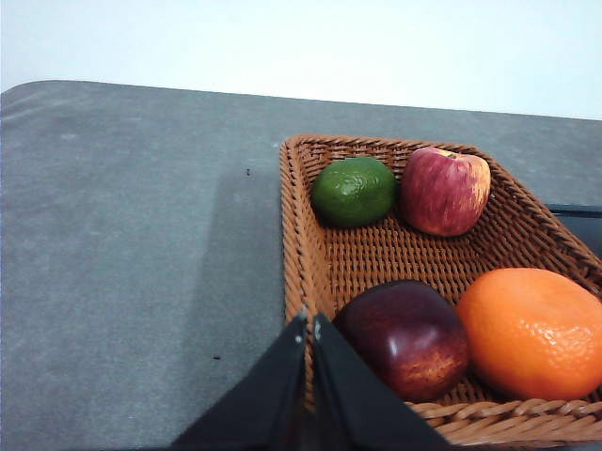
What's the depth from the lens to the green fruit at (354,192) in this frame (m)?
0.34 m
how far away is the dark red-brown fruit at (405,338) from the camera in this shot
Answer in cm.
19 cm
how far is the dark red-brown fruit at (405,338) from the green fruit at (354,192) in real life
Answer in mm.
160 mm
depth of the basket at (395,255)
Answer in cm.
34 cm
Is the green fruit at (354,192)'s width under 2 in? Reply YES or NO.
NO
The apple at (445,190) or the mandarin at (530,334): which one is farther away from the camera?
the apple
